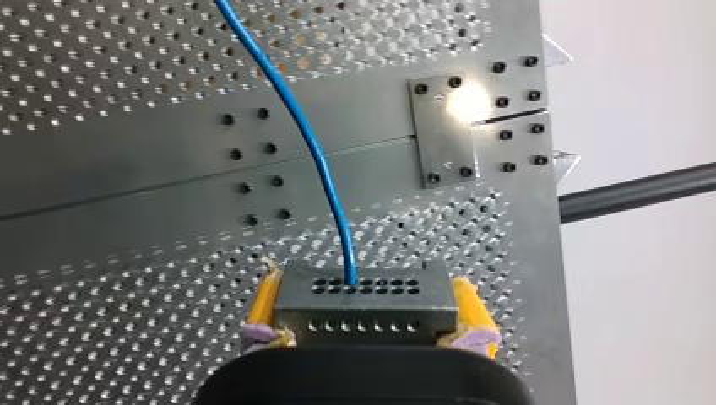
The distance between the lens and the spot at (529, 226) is 48.6 centimetres.
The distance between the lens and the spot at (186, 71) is 42.7 centimetres.
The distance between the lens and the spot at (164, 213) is 44.9 centimetres.
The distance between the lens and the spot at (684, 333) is 55.6 centimetres.
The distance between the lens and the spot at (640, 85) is 49.4 centimetres.
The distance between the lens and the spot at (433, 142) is 45.6 centimetres.
